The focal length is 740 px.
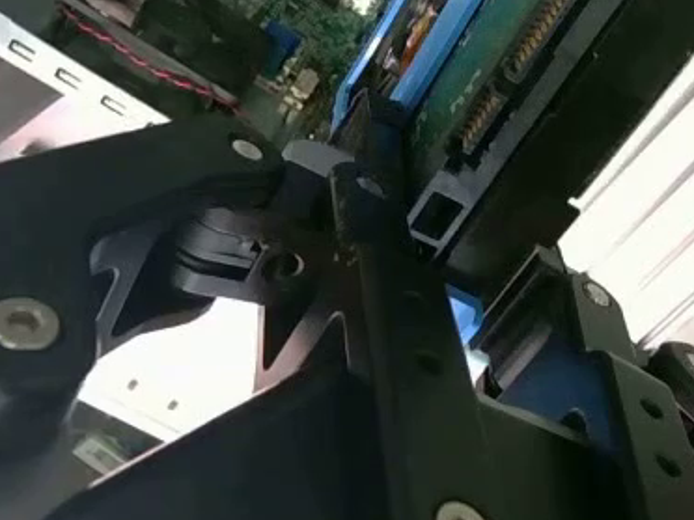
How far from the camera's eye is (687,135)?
483 millimetres

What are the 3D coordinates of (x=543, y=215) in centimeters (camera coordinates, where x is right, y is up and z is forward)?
(3.5, 0.8, 12.8)

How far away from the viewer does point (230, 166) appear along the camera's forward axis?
0.105m

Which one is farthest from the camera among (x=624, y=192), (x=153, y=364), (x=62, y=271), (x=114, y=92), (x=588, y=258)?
(x=153, y=364)

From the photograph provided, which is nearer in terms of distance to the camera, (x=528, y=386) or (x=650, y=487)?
(x=650, y=487)

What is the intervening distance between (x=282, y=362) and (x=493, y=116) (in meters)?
0.053

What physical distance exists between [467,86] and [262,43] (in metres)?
0.289

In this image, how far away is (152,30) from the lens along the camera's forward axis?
1.139ft

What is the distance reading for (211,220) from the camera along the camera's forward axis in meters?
0.105

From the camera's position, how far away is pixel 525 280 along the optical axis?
12.9 cm

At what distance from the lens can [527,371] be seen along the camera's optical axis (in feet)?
0.390

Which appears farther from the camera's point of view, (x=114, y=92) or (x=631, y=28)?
(x=114, y=92)

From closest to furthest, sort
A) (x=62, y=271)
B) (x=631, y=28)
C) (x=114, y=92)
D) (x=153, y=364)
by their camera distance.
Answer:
1. (x=62, y=271)
2. (x=631, y=28)
3. (x=114, y=92)
4. (x=153, y=364)

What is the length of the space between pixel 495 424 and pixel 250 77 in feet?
1.026

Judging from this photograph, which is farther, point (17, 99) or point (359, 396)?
point (17, 99)

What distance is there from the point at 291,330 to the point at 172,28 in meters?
0.291

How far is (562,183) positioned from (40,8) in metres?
0.302

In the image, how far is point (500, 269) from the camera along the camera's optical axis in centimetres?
13.4

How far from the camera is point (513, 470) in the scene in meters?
0.081

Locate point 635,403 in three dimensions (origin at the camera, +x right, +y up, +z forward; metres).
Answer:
(0.036, -0.018, 0.091)

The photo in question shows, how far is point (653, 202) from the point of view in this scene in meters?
0.514

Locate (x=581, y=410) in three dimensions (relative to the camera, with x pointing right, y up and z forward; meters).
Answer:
(0.031, -0.020, 0.099)
